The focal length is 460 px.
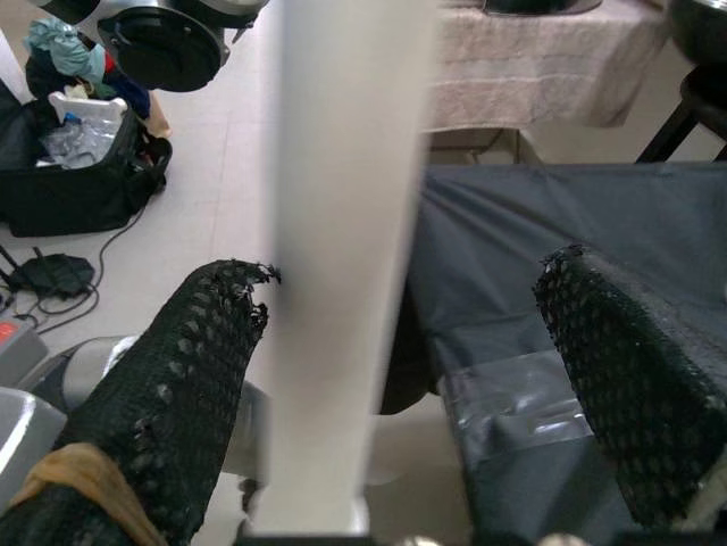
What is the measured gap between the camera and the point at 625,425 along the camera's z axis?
0.070 meters

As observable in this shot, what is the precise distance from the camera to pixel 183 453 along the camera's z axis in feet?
0.211

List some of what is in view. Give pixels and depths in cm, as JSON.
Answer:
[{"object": "tube", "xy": [334, 250], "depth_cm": 9.8}]

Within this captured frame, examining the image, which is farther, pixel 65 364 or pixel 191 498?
pixel 65 364

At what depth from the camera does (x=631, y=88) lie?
89.6 cm

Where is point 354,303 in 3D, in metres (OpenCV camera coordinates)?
(-0.002, 0.008, 0.103)

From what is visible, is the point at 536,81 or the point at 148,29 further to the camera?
the point at 536,81

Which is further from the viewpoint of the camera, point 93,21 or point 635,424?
point 93,21

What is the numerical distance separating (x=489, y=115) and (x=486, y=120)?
10 mm

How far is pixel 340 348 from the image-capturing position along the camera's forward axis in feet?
0.357

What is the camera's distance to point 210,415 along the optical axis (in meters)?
0.072

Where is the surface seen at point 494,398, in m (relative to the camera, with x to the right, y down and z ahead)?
(0.081, 0.082, 0.286)

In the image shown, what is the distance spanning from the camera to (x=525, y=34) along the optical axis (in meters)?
0.825

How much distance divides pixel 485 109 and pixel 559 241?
60.7 cm

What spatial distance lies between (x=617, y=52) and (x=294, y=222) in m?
0.975

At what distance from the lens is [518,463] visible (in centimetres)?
26.0

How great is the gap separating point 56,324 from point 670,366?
4.917ft

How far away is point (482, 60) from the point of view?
2.781 feet
